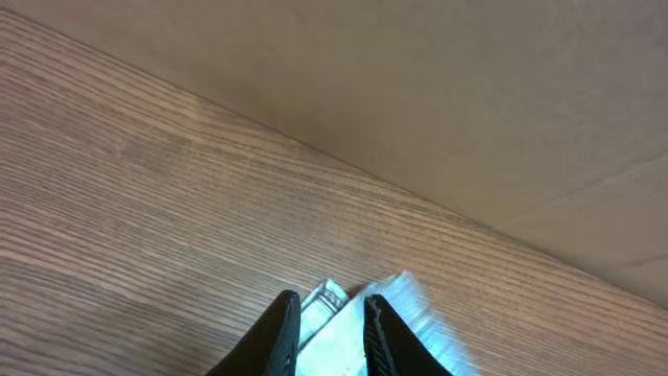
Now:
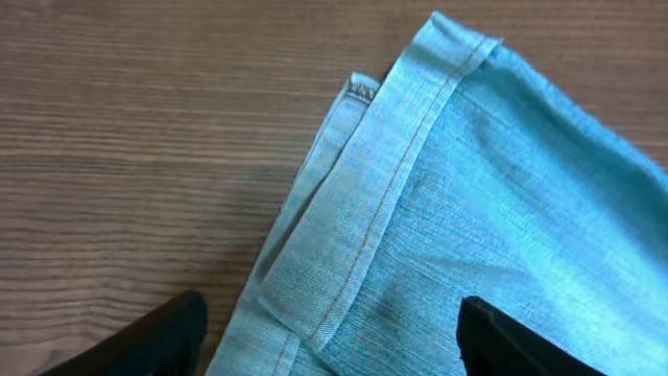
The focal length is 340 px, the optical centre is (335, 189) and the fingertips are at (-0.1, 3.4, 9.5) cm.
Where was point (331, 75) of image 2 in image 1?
[311, 272]
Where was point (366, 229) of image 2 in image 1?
out of view
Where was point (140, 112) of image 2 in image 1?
[152, 257]
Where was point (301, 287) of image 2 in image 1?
out of view
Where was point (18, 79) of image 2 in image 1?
[68, 200]
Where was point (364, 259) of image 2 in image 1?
out of view
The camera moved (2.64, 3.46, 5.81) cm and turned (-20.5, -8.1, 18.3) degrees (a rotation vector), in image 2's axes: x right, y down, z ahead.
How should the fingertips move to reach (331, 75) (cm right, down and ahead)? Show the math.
Match in image 1: (311, 272)
Lens distortion: small
With the camera's turn undone = (311, 272) rotated by (20.5, 8.1, -18.3) degrees = (366, 146)
Parallax in y = 146 − 75 = 71 px
Pixels from centre = 146 − 189 = -43 px
Depth = (focal length × move down − pixels from centre × move ahead) ÷ parallax = (340 × 3.46 − (-43) × 5.81) ÷ 71 = (1176.4 − (-249.83)) ÷ 71 = 1426.23 ÷ 71 = 20.1 cm
Right of the camera = (x − centre x) × depth ÷ focal length = (331 − 335) × 20.1 ÷ 340 = -0.2 cm
Down from the camera = (y − centre y) × depth ÷ focal length = (75 − 189) × 20.1 ÷ 340 = -6.7 cm
From the fingertips = (right, down, depth) − fingertips = (-0.2, -6.7, 20.1) − (-0.1, 3.4, 9.5) = (-0.1, -10.1, 10.6) cm
Would closing now pinch that exact spot? no
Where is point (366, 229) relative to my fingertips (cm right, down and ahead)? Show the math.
Match in image 1: out of view, so can't triangulate
Depth by eye ≈ 17.1 cm
Right of the camera = (x − centre x) × depth ÷ focal length = (366 − 335) × 17.1 ÷ 340 = 1.6 cm
Down from the camera = (y − centre y) × depth ÷ focal length = (229 − 189) × 17.1 ÷ 340 = 2.0 cm
From the fingertips = (right, down, depth) − fingertips = (1.6, 2.0, 17.1) − (-0.1, 3.4, 9.5) = (1.7, -1.4, 7.6) cm
Would closing now pinch that exact spot? no
